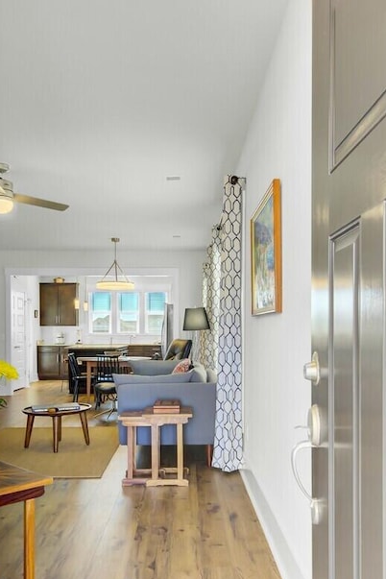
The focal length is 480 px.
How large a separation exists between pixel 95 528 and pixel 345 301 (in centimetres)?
252

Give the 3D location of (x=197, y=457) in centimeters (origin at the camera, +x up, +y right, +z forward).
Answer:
(-160, 4, 447)

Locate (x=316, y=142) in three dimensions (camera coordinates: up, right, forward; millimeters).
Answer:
(325, 276, 1119)

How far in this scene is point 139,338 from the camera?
36.5ft

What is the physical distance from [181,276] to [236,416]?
5169 millimetres

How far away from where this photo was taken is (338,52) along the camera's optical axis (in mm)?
965

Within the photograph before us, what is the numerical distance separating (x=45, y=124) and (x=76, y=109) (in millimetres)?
380

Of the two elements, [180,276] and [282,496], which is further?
[180,276]

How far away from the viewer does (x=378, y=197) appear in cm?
74

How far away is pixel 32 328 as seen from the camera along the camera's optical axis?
10.7 meters

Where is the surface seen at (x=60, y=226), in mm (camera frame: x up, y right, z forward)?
(881, -1884, 6938)

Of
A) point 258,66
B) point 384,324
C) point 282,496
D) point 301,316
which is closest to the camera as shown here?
point 384,324

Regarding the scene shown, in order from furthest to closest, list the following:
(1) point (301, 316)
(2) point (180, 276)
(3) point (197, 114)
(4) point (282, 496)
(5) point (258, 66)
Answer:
(2) point (180, 276) > (3) point (197, 114) > (5) point (258, 66) > (4) point (282, 496) > (1) point (301, 316)

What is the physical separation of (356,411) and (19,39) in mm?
2576

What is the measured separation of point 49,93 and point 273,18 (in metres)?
1.50

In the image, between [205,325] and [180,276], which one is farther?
[180,276]

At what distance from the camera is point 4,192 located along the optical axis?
3.95 meters

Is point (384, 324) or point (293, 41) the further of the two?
point (293, 41)

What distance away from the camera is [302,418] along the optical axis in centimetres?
202

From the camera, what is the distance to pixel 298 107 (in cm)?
214

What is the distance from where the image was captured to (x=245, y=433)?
13.5 ft

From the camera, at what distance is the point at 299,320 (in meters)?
2.07

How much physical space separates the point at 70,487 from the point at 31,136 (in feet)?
8.98
